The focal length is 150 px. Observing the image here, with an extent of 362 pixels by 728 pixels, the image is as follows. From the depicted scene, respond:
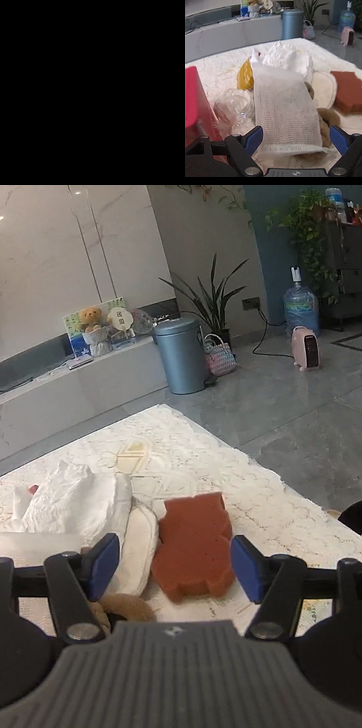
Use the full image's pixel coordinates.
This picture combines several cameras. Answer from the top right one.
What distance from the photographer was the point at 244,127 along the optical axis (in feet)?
0.59

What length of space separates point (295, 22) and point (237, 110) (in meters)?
1.52

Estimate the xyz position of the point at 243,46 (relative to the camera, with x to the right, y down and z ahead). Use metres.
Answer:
(-0.353, -0.482, 1.632)

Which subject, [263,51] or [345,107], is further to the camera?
[263,51]

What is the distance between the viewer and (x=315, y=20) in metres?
2.06

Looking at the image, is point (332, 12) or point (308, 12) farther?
point (332, 12)

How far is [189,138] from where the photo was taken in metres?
0.11

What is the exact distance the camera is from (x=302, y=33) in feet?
5.39

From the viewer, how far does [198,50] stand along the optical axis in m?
1.43

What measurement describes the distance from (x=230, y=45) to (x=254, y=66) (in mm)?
1472

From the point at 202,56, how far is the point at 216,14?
21.00 inches

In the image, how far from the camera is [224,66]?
16.41 inches

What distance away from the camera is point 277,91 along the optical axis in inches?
7.89

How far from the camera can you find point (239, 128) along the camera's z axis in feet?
0.59

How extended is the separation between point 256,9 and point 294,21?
48.2cm

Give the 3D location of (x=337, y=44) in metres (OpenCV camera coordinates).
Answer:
(0.771, -0.553, 1.642)

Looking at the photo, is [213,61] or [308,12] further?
[308,12]

